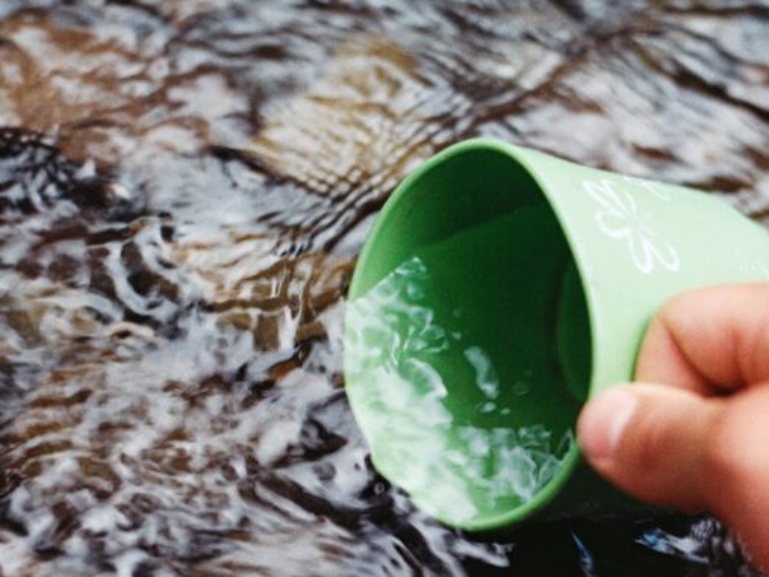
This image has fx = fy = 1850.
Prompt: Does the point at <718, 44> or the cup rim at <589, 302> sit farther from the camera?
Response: The point at <718, 44>

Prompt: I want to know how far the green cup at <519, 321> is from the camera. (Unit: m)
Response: 0.455 m

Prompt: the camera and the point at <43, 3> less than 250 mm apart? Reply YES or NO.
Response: NO

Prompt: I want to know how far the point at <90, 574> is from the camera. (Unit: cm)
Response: 40.4 cm

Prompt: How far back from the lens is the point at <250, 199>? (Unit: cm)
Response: 50.8 cm

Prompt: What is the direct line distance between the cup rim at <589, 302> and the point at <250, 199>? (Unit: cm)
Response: 18.0 cm

